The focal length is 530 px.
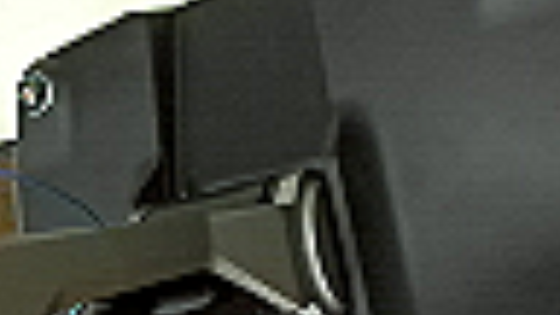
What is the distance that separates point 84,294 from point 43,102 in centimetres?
48.5

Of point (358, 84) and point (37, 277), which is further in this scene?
point (358, 84)

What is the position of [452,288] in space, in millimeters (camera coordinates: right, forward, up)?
(129, 401, -99)

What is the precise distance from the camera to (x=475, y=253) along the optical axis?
1.310 feet

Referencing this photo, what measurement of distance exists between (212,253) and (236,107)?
27.0 centimetres

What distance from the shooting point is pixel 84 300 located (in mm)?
208

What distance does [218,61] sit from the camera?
0.579 m

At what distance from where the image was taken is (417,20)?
0.449m

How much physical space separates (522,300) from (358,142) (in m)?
0.169

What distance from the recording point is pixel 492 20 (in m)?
0.428

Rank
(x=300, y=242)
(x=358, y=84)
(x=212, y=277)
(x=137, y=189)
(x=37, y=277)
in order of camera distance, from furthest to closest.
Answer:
(x=137, y=189) → (x=358, y=84) → (x=300, y=242) → (x=212, y=277) → (x=37, y=277)

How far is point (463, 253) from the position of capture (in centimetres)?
40.2

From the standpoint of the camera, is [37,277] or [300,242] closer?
[37,277]

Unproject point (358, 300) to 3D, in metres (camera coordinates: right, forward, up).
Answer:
(0.060, 0.405, -0.110)

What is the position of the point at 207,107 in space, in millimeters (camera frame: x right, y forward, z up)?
(-80, 572, 54)

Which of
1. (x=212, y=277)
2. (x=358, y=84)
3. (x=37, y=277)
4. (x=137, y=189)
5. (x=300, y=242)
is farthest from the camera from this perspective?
(x=137, y=189)

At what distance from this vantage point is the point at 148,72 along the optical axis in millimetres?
573

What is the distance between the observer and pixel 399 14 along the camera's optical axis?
1.493 feet

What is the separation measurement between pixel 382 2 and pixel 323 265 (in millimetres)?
233

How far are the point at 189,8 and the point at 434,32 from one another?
0.301 meters

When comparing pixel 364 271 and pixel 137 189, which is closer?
pixel 364 271

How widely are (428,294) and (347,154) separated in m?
0.129

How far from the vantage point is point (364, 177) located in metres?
0.439
